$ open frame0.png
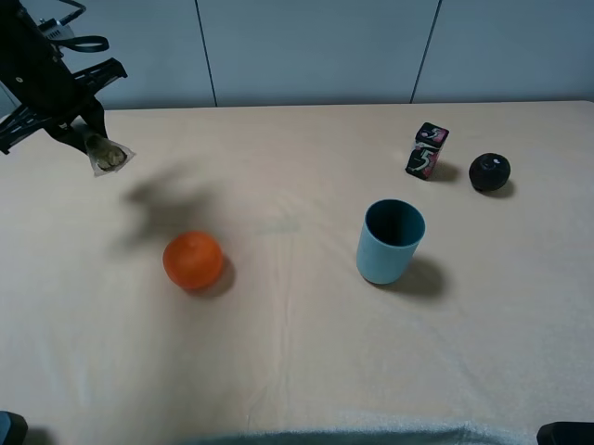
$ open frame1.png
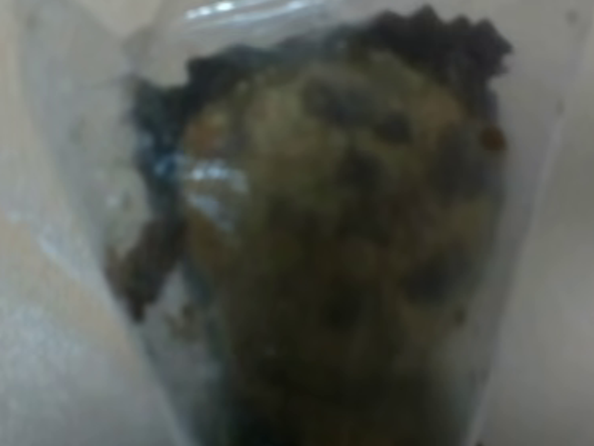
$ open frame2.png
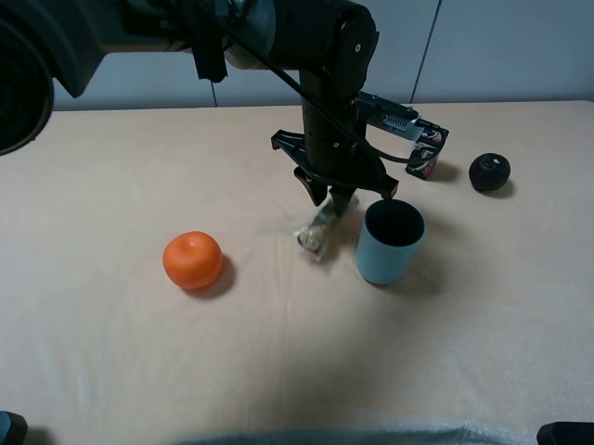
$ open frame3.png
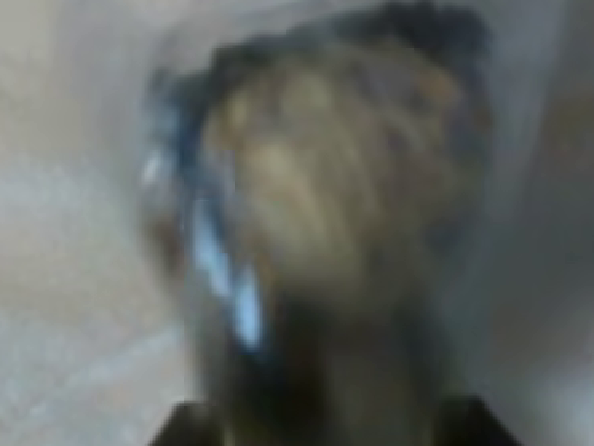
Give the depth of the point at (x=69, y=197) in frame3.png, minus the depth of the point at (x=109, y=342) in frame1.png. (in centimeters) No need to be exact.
-6
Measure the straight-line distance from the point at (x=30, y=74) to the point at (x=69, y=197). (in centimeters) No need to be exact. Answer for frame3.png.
2
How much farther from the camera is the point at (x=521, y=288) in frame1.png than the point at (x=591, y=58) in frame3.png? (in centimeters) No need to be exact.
7
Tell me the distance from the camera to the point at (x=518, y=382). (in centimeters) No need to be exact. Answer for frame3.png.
19
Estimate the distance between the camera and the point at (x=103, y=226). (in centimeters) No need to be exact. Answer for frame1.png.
21
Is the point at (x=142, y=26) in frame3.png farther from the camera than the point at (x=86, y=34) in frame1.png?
No.
